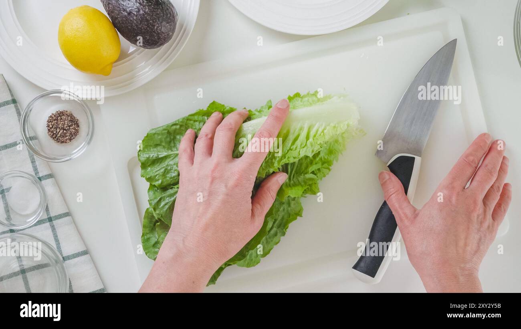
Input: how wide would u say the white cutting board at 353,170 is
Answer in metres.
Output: Probably around 0.302 m.
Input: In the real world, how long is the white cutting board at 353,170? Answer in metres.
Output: I'd guess 0.438 m.
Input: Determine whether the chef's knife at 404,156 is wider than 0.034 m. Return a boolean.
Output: true
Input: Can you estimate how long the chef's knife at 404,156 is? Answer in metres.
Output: Estimated 0.295 m.
